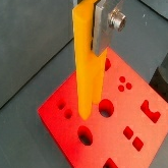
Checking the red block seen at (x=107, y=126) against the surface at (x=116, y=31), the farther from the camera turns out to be the surface at (x=116, y=31).
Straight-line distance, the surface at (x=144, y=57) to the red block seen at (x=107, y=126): 23.5 cm.
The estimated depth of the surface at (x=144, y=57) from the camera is 49.3 cm.
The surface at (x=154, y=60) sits 48.8 cm from the camera.
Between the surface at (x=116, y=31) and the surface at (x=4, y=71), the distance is 36.0 cm.
